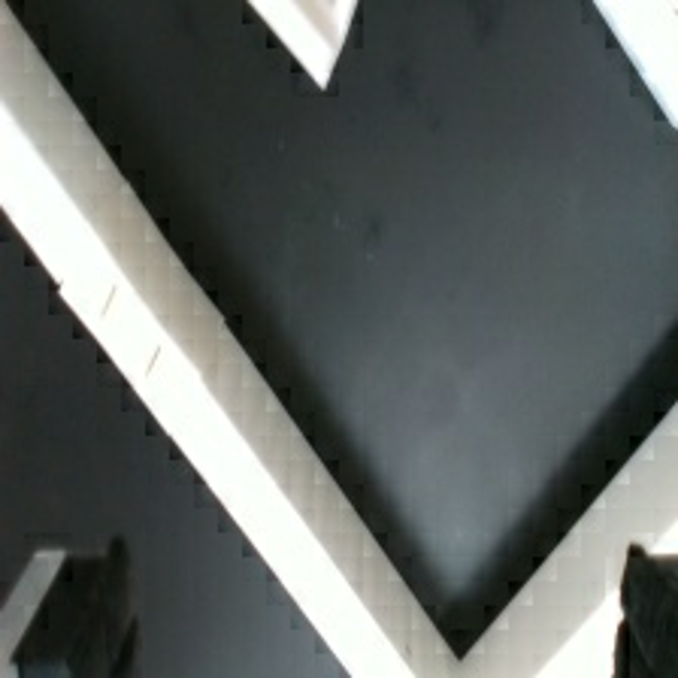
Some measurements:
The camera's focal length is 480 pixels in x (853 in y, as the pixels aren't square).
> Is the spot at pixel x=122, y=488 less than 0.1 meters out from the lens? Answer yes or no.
no
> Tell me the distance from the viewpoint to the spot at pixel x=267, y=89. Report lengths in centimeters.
~18.3 centimeters
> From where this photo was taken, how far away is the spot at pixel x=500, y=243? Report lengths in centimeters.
~18.9 centimeters
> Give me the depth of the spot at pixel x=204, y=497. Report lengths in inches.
~9.0 inches
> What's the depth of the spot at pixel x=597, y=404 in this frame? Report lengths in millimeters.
~202 millimeters
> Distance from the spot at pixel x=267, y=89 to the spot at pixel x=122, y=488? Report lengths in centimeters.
~13.2 centimeters
